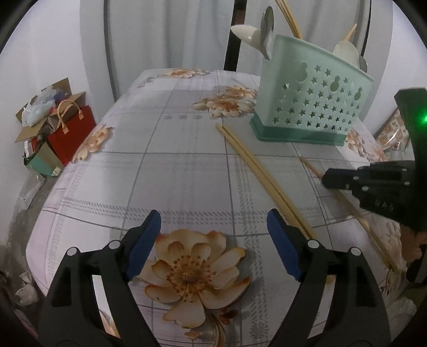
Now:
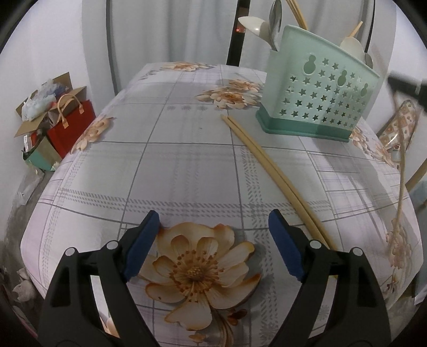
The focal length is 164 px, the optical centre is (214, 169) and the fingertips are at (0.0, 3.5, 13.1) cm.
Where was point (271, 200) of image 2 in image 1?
[262, 207]
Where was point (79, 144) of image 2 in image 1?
[80, 154]
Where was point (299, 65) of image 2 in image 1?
[290, 73]
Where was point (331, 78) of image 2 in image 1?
[323, 84]
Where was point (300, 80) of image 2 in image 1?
[292, 88]
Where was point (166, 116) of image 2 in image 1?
[163, 126]
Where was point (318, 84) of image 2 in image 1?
[310, 91]
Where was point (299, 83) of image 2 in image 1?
[291, 91]
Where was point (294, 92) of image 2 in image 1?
[286, 100]
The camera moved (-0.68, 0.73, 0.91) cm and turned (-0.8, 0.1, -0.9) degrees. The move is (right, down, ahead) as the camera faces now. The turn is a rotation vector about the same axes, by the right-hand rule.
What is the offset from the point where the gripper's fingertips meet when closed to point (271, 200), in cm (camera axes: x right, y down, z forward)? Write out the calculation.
Match in image 1: (262, 207)
Lens distortion: too large to triangulate
Depth by eye ≈ 14.2 cm
Right of the camera ≈ 5.2 cm
Down from the camera ≈ 2.8 cm
Offset = (right, down, depth) − fingertips = (5.2, 2.8, 14.2) − (0.0, 3.5, 13.1) = (5.2, -0.7, 1.1) cm
Between the fingers? no
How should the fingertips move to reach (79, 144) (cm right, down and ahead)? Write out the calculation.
Match in image 1: (80, 154)
Lens distortion: too large to triangulate
Depth by eye ≈ 17.5 cm
Right of the camera ≈ -19.6 cm
Down from the camera ≈ -3.6 cm
Offset = (right, down, depth) − fingertips = (-19.6, -3.6, 17.5) − (0.0, 3.5, 13.1) = (-19.6, -7.1, 4.4) cm
Between the fingers? no
